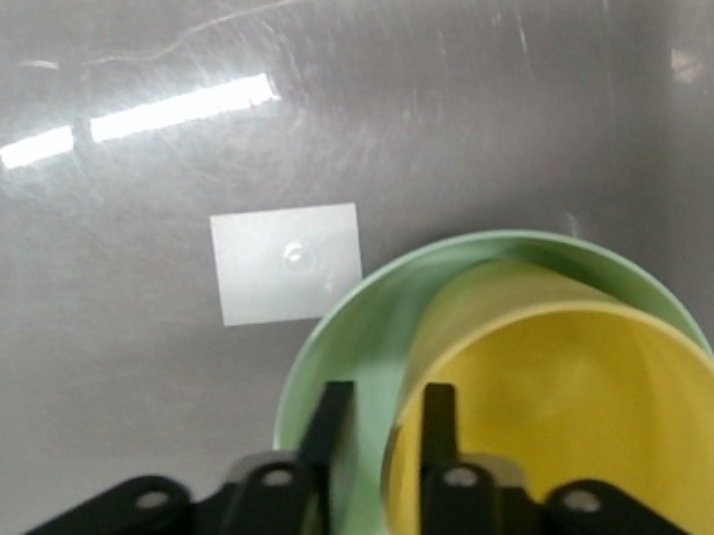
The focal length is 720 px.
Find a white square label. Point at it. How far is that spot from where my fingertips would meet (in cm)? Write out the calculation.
Where the fingertips would meet: pixel (386, 453), depth ≈ 16.4 cm
White square label: pixel (286, 263), depth ≈ 22.4 cm
Ahead = object depth − fingertip depth = 22.4 − 16.4 = 6.0 cm
Right of the fingertips ≈ -3.5 cm
Down from the fingertips ≈ -3.7 cm
Distance = √(ahead² + right² + down²) = √(6.0² + (-3.5)² + (-3.7)²) = 7.9 cm
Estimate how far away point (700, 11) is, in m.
0.22
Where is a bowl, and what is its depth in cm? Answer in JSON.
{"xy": [354, 342], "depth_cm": 20.7}
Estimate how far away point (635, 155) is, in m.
0.22
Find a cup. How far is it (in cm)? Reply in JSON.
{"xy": [593, 418], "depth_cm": 21.1}
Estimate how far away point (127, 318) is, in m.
0.22
